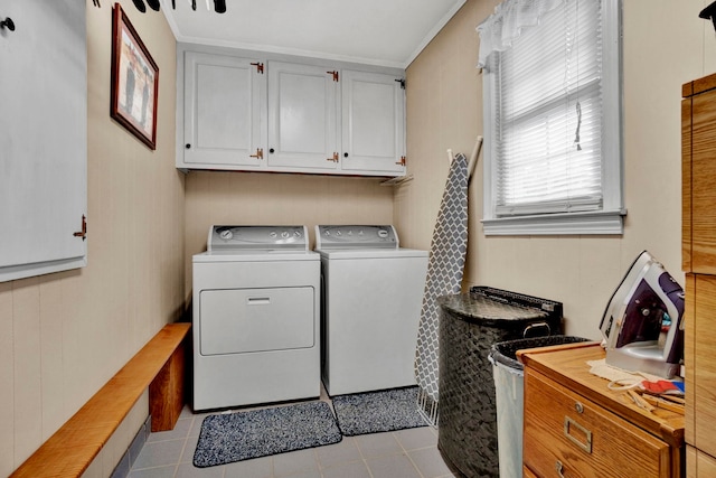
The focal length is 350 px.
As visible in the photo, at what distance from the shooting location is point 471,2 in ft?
6.90

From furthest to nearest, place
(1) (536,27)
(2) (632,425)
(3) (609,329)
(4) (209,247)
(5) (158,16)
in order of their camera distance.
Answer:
(4) (209,247)
(5) (158,16)
(1) (536,27)
(3) (609,329)
(2) (632,425)

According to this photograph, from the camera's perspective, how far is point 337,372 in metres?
2.45

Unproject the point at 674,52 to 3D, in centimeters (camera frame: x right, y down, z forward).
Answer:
(98, -58, 108)

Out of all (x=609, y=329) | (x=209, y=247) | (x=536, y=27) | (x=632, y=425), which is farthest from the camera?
(x=209, y=247)

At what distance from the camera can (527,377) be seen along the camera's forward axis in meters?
1.07

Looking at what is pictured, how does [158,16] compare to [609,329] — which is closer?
[609,329]

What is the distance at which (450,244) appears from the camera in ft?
7.10

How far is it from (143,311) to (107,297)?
18.8 inches

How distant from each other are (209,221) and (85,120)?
5.92ft

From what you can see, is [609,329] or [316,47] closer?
[609,329]

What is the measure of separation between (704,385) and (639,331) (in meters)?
0.39

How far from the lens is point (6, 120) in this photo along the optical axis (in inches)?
33.7

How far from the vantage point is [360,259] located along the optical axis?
2463mm

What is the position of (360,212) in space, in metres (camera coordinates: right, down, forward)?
(0.03, -0.26, 3.34)

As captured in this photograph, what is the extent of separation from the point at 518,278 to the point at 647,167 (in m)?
0.75

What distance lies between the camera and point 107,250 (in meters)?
1.47

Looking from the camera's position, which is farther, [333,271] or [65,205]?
[333,271]

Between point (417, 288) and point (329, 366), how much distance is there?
0.85 metres

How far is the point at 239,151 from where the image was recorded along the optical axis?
2729 mm

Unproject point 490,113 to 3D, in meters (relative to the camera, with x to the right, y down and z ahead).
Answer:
(0.73, -0.69, 1.91)

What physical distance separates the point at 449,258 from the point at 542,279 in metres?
0.63

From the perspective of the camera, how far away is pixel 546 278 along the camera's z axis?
5.17 feet
